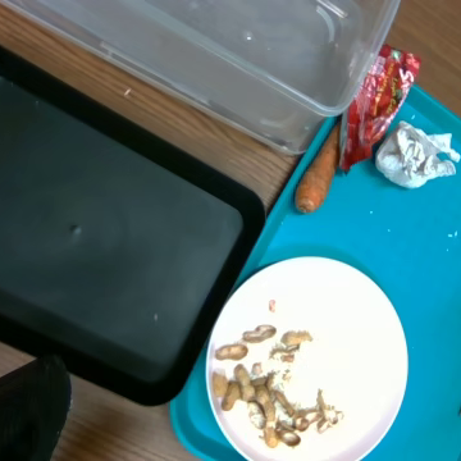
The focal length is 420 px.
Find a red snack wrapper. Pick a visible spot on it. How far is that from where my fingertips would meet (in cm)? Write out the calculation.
Where the fingertips would meet: at (264, 378), depth: about 9.5 cm
Red snack wrapper: at (368, 117), depth: about 40.3 cm
Ahead = object depth - fingertip depth = 40.3 - 9.5 = 30.8 cm
Right of the fingertips: about 9.7 cm
Down from the fingertips: about -14.4 cm
Straight-line distance = sqrt(ahead^2 + right^2 + down^2) = sqrt(30.8^2 + 9.7^2 + (-14.4)^2) = 35.4 cm
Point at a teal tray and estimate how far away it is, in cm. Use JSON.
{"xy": [434, 237], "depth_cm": 43.5}
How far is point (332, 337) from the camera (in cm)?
38.1
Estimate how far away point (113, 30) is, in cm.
35.7
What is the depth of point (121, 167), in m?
0.36
